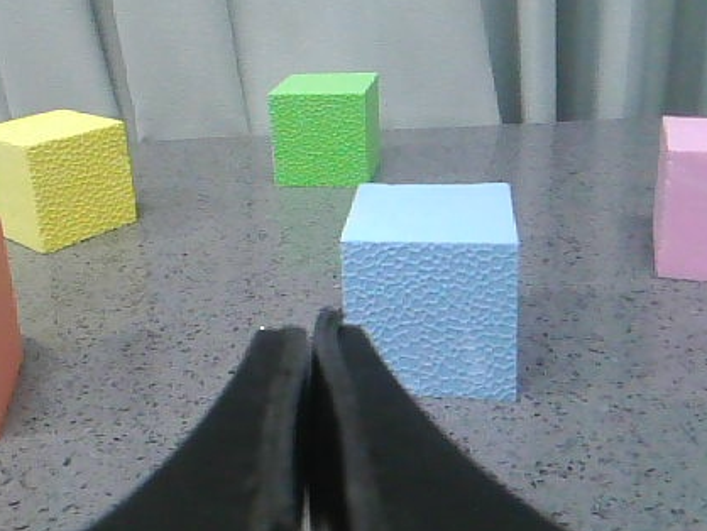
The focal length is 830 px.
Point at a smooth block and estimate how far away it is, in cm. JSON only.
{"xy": [428, 251], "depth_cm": 27.9}
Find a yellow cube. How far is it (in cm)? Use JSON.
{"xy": [56, 176], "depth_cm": 44.1}
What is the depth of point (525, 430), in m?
0.28
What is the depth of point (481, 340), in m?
0.29
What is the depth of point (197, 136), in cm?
65.7
